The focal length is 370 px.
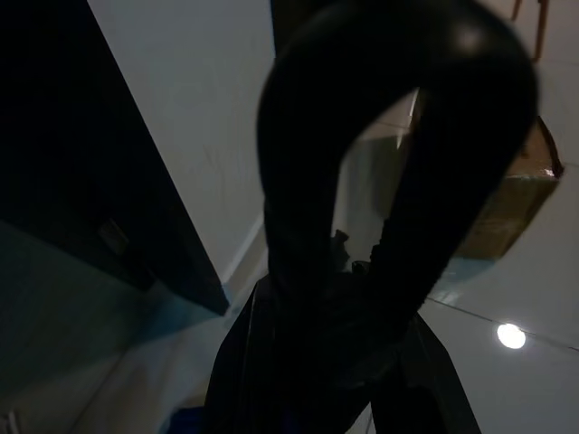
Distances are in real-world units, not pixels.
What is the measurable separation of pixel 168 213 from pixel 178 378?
16.38 inches

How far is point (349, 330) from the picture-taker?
70mm

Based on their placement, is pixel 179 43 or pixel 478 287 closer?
pixel 179 43

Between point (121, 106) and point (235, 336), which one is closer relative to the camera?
point (235, 336)

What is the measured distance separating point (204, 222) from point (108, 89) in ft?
0.990

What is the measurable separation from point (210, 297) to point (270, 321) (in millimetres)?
711

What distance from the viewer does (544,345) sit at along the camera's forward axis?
73.1 centimetres

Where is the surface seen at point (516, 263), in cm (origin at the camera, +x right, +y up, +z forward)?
(51.8, -11.3, 83.6)

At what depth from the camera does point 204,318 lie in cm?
80.8

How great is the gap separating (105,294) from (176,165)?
515mm

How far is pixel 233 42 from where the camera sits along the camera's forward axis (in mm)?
543

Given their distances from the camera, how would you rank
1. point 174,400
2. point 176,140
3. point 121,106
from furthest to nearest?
1. point 174,400
2. point 176,140
3. point 121,106

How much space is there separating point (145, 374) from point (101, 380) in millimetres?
94

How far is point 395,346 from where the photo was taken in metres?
0.070

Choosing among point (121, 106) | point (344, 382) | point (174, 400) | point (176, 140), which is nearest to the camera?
point (344, 382)

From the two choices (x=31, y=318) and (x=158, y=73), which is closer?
(x=158, y=73)

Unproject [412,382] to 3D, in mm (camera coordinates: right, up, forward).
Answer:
(22, -30, 65)

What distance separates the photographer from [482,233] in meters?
0.770

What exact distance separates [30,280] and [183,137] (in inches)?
26.53

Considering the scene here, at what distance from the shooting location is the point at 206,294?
0.749 m

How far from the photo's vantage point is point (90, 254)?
0.846m

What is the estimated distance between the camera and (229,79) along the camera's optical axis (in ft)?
1.842

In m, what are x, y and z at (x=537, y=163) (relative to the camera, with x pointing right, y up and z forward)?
(0.426, 0.089, 0.626)
